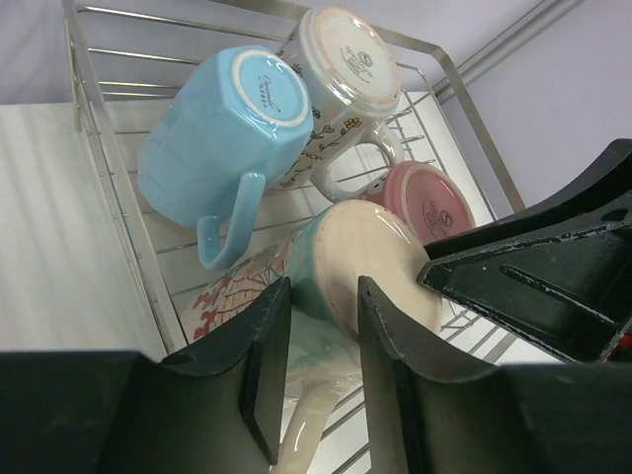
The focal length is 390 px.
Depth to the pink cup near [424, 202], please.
Approximately 9.7 in

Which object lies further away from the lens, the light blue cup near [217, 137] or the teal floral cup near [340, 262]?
The light blue cup

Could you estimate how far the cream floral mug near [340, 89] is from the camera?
Approximately 9.1 in

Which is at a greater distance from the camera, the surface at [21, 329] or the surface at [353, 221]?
The surface at [21, 329]

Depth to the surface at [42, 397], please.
Approximately 1.3 in

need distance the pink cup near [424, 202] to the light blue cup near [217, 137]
Approximately 5.2 in

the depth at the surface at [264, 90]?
Approximately 7.8 in

